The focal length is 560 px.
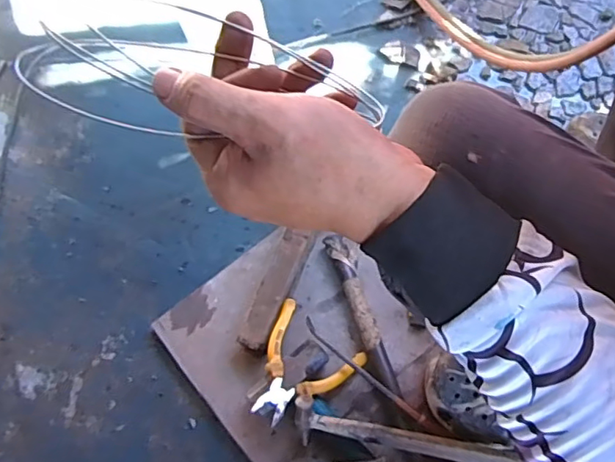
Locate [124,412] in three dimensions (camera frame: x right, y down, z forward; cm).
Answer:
(-23.2, 23.7, 75.1)

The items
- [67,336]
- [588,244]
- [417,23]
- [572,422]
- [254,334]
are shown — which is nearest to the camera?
[572,422]

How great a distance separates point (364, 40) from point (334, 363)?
0.524 metres

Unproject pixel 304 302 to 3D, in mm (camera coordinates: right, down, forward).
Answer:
(-1, 96, 741)

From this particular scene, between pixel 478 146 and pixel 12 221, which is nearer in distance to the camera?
pixel 478 146

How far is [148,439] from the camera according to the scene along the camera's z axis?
2.404 feet

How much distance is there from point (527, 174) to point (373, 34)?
2.233ft

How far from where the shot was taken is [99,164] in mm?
905

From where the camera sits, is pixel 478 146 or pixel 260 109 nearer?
pixel 260 109

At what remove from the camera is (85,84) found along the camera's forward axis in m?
0.939

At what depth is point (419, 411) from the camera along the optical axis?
2.119ft

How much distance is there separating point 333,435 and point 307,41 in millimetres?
597

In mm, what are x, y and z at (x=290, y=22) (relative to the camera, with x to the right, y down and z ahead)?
(-20, -333, 943)

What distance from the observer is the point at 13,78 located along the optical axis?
38.63 inches

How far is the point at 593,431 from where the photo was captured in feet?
0.803

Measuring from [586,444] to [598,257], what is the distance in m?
0.104

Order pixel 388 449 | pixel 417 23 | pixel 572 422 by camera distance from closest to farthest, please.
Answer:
pixel 572 422
pixel 388 449
pixel 417 23

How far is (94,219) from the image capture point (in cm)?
86.7

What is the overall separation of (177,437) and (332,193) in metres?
0.571

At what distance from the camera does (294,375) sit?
66.9cm

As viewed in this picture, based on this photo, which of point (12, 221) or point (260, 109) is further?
point (12, 221)

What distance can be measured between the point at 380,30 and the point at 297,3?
0.146m

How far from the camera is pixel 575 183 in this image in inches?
11.89
